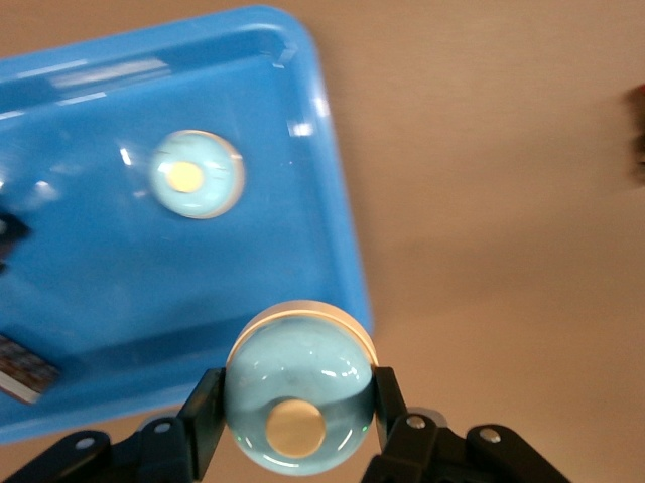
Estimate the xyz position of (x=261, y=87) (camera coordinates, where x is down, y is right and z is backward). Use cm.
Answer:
(-11.6, -4.7, -28.9)

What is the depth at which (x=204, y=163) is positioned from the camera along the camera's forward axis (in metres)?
0.260

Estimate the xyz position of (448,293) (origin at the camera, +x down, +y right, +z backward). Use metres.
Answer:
(0.043, 0.106, -0.332)

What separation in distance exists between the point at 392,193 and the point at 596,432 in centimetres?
30.6

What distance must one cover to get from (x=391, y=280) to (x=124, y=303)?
220 millimetres

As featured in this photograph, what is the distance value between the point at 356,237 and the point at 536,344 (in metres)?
0.191

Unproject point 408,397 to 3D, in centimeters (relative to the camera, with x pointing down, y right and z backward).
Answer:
(14.0, 7.6, -35.0)

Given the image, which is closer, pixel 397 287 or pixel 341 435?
pixel 341 435

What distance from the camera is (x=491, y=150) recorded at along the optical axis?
0.309m

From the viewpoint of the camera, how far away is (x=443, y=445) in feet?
0.355

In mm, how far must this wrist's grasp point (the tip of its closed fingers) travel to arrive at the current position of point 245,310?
169

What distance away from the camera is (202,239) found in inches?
12.20

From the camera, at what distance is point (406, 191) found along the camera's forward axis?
312 mm

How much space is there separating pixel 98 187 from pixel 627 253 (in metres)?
0.439

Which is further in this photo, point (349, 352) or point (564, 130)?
point (564, 130)

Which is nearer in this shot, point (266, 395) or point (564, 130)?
point (266, 395)

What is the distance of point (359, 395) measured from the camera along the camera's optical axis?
13.4 cm

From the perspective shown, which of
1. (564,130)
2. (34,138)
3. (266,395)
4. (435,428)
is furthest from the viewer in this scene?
(564,130)

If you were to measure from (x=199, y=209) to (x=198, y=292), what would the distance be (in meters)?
0.080

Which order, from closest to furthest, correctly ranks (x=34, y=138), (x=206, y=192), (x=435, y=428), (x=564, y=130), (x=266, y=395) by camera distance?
(x=435, y=428) < (x=266, y=395) < (x=206, y=192) < (x=34, y=138) < (x=564, y=130)

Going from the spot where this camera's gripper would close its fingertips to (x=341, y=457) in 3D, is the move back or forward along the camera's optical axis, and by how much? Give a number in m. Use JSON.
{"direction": "back", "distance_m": 0.028}

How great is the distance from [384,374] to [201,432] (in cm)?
6.6

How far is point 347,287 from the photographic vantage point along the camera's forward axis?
0.291 metres

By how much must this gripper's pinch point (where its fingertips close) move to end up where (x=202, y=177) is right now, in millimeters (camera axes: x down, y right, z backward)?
(-104, -71, -96)

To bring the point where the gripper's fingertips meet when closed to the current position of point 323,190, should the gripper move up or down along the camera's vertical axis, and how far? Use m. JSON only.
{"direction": "up", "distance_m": 0.097}

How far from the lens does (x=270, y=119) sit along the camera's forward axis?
29.3 centimetres

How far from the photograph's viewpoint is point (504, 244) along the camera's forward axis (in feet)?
1.066
